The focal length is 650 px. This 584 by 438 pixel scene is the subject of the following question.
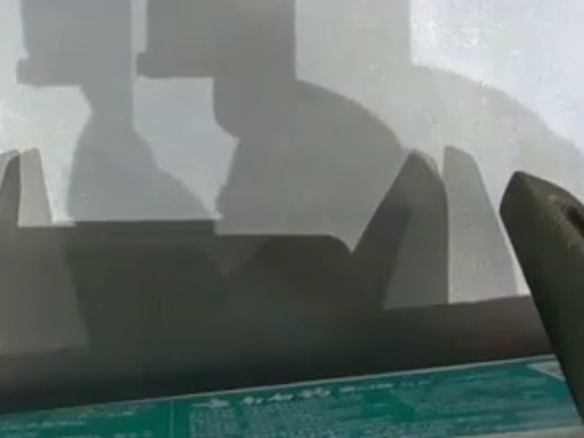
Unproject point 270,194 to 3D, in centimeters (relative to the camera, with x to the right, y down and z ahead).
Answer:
(-0.6, -0.6, 15.3)

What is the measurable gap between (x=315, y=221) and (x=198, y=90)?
4.1 cm

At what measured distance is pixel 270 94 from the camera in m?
0.155

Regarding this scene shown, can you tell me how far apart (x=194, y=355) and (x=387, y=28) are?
8.9 centimetres

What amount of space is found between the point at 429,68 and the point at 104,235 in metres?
0.086

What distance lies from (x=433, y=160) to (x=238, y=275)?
5.3cm

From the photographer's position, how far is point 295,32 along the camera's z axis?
0.518 ft

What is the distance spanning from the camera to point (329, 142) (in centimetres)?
15.6

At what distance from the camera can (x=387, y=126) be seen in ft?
0.519

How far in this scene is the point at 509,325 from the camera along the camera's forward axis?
0.519ft

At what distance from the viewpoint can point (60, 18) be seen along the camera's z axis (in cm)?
15.1

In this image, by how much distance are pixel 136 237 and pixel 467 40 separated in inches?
3.59

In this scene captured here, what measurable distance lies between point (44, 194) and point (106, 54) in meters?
0.036

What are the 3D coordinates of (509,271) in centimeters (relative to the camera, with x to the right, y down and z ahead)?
(4.9, 1.2, 15.9)

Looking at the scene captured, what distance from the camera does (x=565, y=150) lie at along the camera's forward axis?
16.3cm

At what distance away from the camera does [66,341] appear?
0.143m

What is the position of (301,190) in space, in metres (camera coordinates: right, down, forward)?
(0.002, -0.006, 0.154)

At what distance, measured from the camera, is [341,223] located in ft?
0.506
